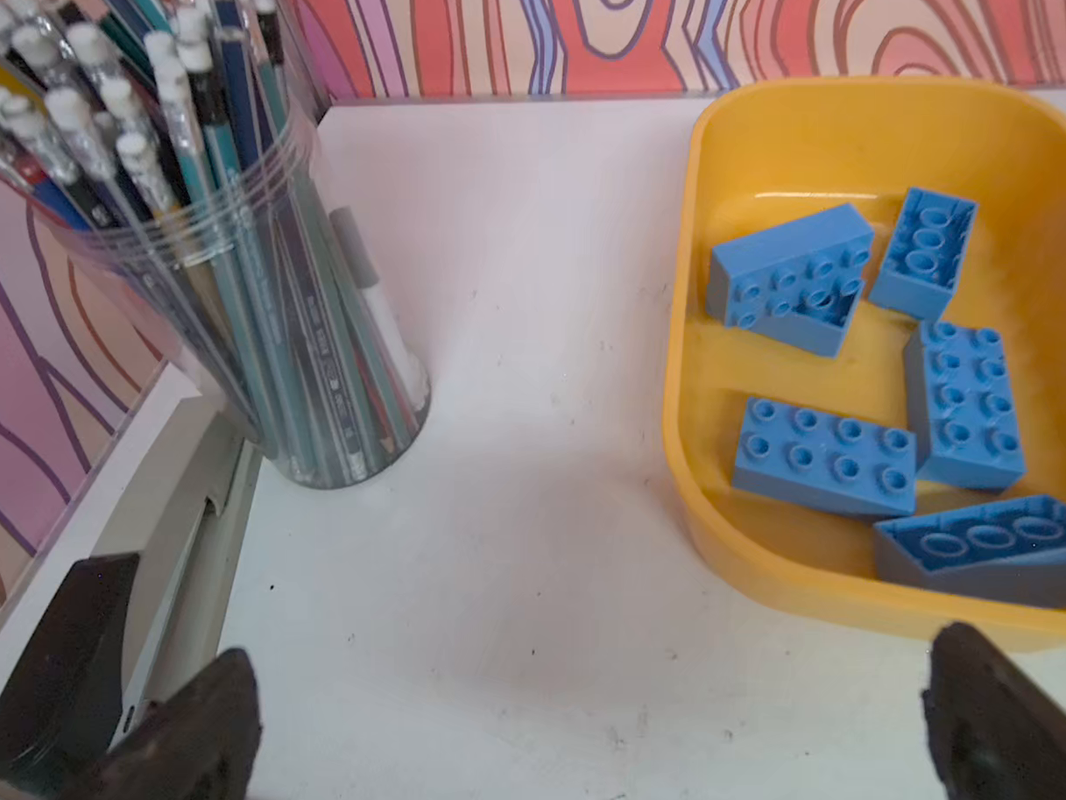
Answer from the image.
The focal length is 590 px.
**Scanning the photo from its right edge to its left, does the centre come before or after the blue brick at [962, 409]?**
after

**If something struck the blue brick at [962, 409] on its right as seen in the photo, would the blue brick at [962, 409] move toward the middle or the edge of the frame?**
the middle

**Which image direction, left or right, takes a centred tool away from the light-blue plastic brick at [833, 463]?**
left

